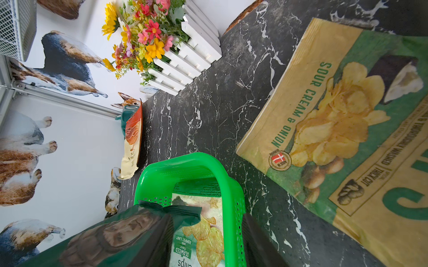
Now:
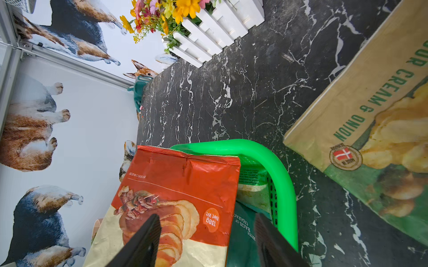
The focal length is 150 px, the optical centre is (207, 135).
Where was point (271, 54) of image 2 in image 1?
[228, 82]
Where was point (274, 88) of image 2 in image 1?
[231, 108]
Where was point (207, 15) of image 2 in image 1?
[174, 55]
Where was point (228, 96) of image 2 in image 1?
[198, 118]
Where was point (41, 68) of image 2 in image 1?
[31, 104]
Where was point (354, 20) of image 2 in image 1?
[279, 55]
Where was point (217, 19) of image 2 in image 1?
[183, 57]
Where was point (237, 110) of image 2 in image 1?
[206, 130]
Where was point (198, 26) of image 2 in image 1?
[168, 63]
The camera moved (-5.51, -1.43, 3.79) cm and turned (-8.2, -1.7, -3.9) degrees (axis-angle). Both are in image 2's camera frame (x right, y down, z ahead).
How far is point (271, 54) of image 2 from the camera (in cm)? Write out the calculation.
Match in image 1: (228, 82)
Lens distortion: small, but non-square pixels can throw off triangulation
Estimated depth ≈ 28.9 cm
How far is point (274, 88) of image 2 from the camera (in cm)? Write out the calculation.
Match in image 1: (231, 108)
Lens distortion: small
Without the rotation = (231, 108) rotated by (8.2, 1.7, 3.9) degrees = (239, 87)
Shift in x = 239 - 274 = -35 px
Pixels from centre = 239 - 207 = 32 px
Depth = (focal length × move right - pixels from centre × move ahead) / shift = (150 × (-5.51) - 32 × 3.79) / (-35) = (-826.5 - 121.28) / (-35) = -947.78 / (-35) = 27.1 cm
